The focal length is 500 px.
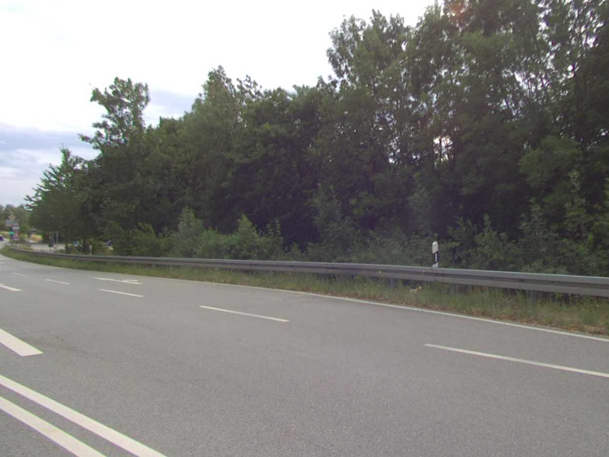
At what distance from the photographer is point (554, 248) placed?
11225 mm

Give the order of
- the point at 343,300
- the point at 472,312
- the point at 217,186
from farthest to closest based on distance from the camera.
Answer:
the point at 217,186, the point at 343,300, the point at 472,312

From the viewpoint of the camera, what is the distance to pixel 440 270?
10.8 m

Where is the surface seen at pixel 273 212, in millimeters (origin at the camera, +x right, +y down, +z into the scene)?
(-1948, -1012, 32525)

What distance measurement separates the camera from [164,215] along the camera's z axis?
32.2 meters

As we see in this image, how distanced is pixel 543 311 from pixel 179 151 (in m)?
35.3

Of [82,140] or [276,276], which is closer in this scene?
[276,276]

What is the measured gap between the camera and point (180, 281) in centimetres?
1915

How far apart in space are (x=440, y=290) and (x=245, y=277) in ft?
26.9

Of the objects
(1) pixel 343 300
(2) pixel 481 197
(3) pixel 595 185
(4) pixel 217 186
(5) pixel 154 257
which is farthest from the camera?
(4) pixel 217 186

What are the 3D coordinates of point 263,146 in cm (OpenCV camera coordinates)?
(-204, -398, 2529)

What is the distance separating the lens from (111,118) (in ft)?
101

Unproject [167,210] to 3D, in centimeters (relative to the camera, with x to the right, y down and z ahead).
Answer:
(-858, -110, 3207)

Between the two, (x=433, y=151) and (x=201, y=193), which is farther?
(x=201, y=193)

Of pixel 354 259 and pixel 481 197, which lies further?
pixel 481 197

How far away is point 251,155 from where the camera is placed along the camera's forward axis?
26.5 meters

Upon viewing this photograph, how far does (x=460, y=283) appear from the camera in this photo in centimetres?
1102

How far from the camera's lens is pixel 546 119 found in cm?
1652

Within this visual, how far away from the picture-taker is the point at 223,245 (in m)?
21.2

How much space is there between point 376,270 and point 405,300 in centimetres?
174

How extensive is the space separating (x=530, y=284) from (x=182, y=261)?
1539cm

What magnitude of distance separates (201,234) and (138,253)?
515 centimetres

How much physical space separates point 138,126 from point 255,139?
23.5ft
